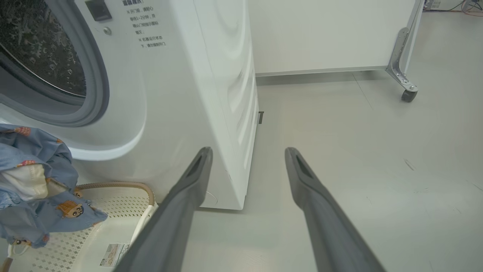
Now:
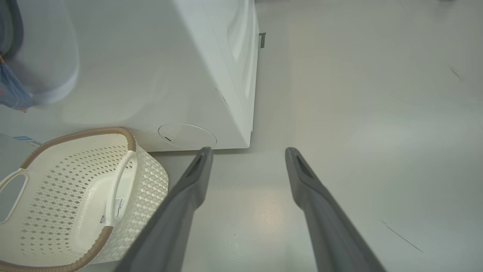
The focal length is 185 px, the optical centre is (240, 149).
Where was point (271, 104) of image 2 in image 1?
[263, 173]
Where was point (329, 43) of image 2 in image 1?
[313, 129]
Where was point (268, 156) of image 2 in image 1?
[258, 218]
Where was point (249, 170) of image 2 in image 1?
[240, 230]
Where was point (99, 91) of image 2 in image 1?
[140, 160]
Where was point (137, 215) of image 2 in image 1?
hidden
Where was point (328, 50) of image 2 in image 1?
[312, 134]
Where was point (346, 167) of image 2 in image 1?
hidden
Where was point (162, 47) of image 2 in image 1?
[195, 145]
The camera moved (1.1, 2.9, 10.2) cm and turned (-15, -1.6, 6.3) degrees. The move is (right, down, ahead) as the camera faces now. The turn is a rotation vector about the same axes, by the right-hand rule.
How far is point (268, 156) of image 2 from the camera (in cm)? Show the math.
In image 1: (258, 218)
Lens distortion: small
Without the rotation = (258, 218) rotated by (15, 1.6, -6.3) degrees = (267, 164)
Disparity in y = 164 − 156 = 8 px, too small to triangulate
Depth ≈ 39.4 cm
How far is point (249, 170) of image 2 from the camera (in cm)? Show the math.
In image 1: (240, 230)
Lens distortion: small
Without the rotation = (240, 230) rotated by (15, 1.6, -6.3) degrees = (251, 177)
Disparity in y = 177 − 170 = 7 px, too small to triangulate
Depth ≈ 38.7 cm
